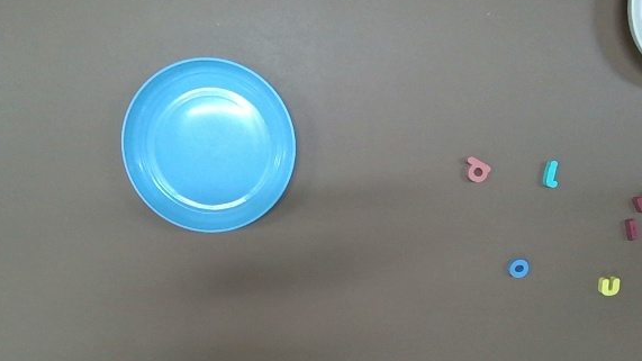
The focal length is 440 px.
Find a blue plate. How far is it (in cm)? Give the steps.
Pixel: (208, 134)
Edge pixels: (123, 145), (295, 145)
Span in the image = 295 − 123 = 172 px
Physical span ≈ 19.6 cm
Distance = focal length × physical span ÷ span in the image = 440 × 19.6 ÷ 172 = 50.1 cm
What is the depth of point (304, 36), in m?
0.497
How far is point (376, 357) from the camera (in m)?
0.583
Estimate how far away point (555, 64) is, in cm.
50.9
